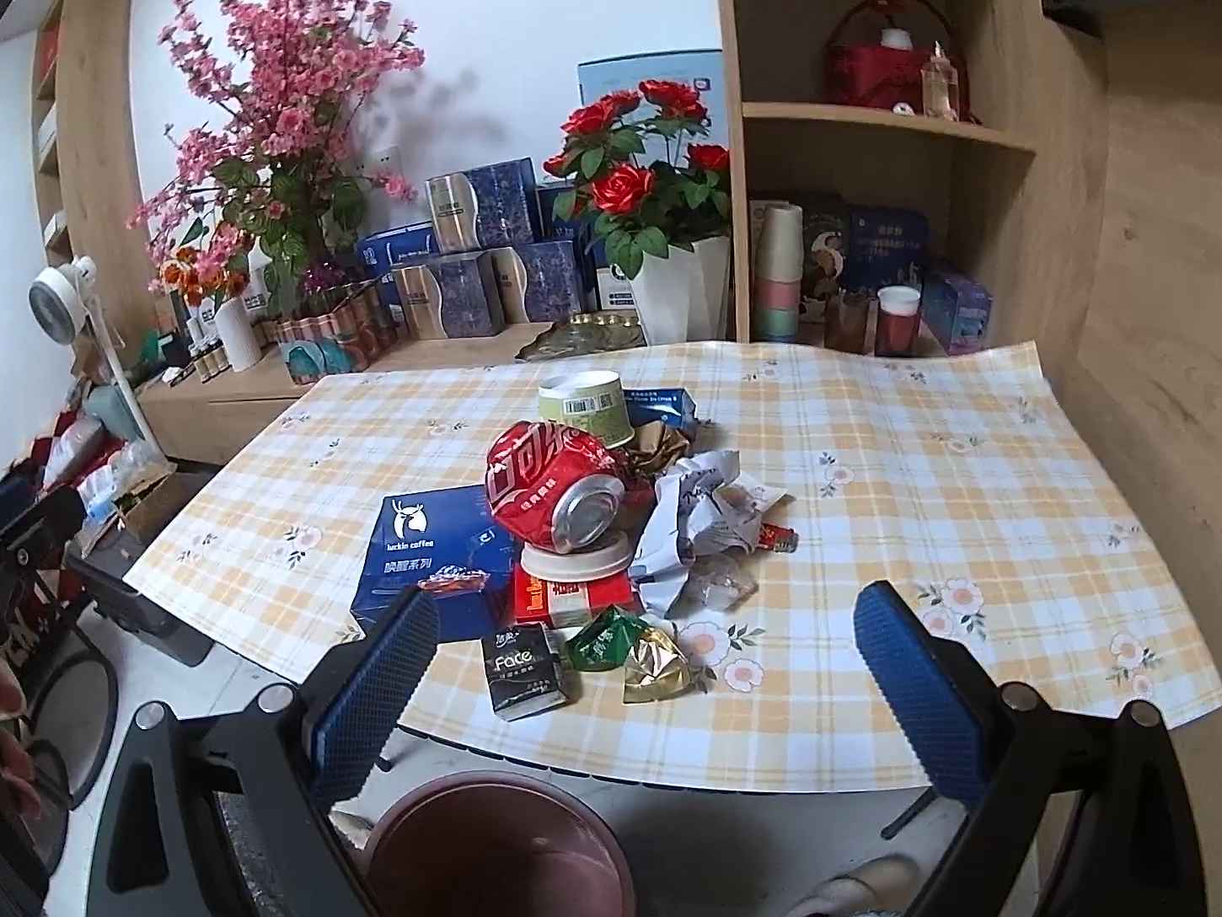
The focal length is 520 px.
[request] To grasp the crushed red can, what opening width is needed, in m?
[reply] 0.103
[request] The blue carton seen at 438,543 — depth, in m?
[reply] 0.430
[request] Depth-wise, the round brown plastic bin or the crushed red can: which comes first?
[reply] crushed red can
